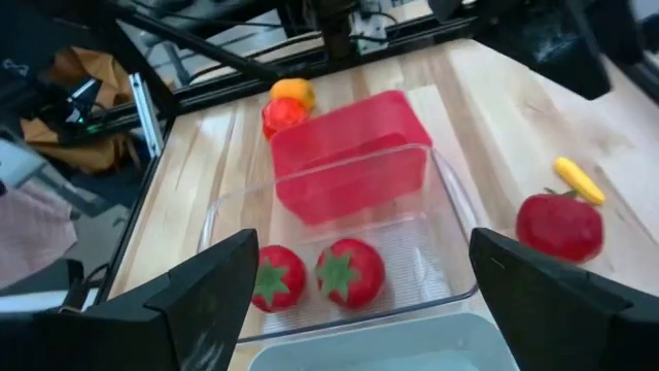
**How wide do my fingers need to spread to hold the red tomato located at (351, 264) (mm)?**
Close to 61mm.

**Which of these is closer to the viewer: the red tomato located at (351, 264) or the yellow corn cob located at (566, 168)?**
The nearer one is the red tomato.

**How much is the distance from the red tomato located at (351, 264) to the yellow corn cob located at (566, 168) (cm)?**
Straight line: 26.5cm.

